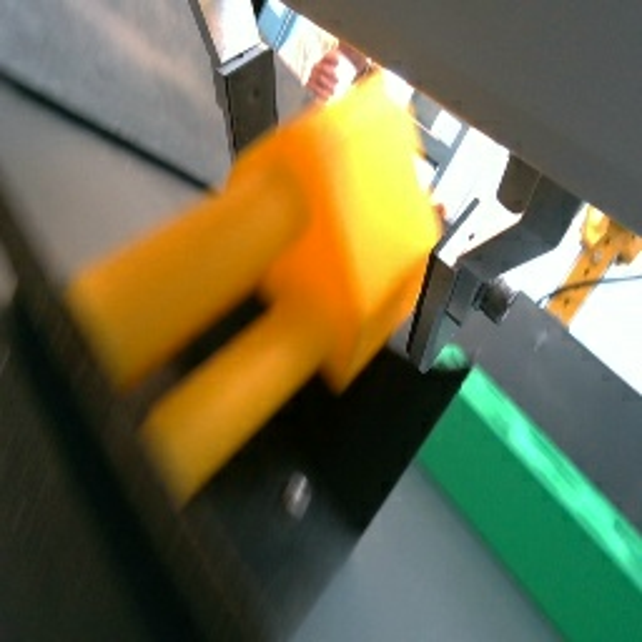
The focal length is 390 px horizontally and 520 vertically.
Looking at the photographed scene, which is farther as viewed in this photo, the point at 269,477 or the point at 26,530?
the point at 269,477

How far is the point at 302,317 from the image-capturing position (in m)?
0.12

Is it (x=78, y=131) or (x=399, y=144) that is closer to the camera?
(x=399, y=144)

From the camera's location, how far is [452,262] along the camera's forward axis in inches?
4.17

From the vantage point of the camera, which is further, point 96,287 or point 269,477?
point 269,477

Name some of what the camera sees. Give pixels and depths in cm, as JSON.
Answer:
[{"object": "block", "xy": [299, 239], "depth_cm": 11.0}]

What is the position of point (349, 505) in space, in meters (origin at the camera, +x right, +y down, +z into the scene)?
(0.014, 0.054, 0.152)

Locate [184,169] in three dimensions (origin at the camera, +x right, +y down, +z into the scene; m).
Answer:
(-0.123, -0.108, 0.371)

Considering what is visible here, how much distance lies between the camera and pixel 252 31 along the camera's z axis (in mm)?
139

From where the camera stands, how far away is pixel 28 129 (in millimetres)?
222

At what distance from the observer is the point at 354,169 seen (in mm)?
108

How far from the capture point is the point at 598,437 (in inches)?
18.81

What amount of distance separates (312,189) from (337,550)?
0.310 ft

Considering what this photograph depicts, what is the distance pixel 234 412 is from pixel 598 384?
0.54 meters

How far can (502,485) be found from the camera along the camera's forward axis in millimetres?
250

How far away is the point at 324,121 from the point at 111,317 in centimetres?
6.5

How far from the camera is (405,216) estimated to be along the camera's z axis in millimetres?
120

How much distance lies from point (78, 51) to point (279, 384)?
0.942 feet
